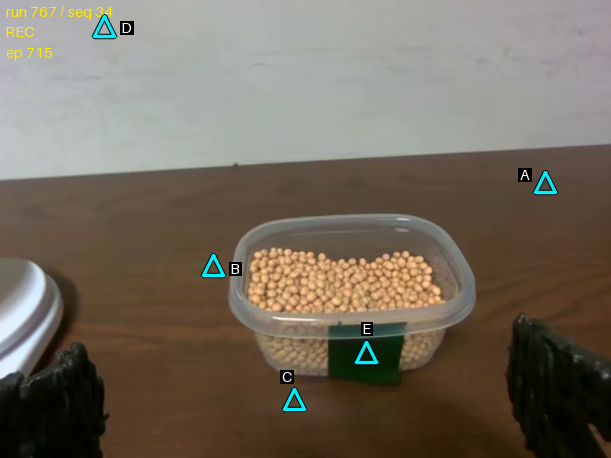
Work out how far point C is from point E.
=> The segment joining point C and point E has a length of 0.060 metres.
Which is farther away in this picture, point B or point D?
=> Comparing how far point B and point D are from the camera, the farther is point D.
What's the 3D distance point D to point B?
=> The actual distance between point D and point B is close to 0.346 metres.
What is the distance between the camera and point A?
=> Along the camera's viewing axis, point A is 0.542 metres out.
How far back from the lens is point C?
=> In this image, the depth of point C is roughly 0.280 metres.
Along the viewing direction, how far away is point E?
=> The distance from the camera to point E is 0.264 metres.
